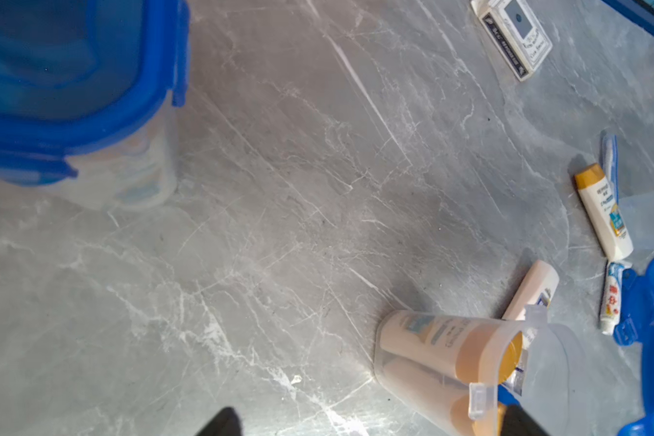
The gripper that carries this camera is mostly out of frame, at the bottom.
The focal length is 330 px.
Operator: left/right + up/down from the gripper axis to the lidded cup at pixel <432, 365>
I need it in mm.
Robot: right by 38mm; down by 74mm
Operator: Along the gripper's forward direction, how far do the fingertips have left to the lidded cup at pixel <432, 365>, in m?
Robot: about 0.089m
